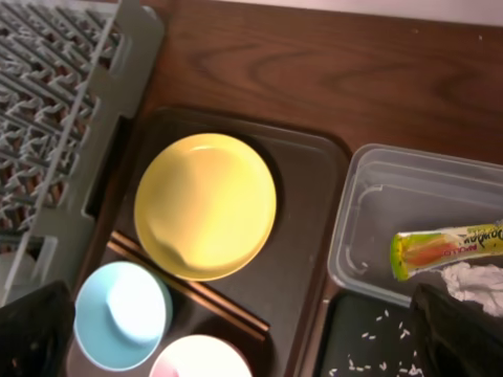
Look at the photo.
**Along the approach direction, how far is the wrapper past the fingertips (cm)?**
The wrapper: 21.6 cm.

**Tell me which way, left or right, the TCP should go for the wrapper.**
Confirmed: right.

